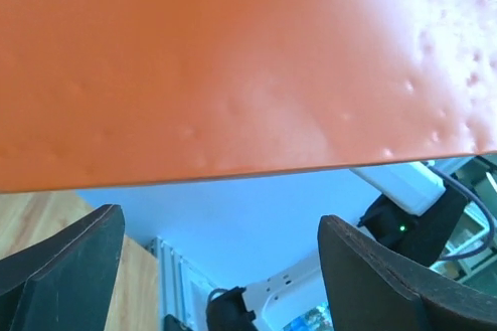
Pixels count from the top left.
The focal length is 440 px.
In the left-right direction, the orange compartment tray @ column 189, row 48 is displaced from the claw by 1.2 cm left.
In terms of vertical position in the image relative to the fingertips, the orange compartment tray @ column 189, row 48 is further up.
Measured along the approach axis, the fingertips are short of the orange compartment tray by 5.9 cm.
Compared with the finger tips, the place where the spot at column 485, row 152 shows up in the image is higher.
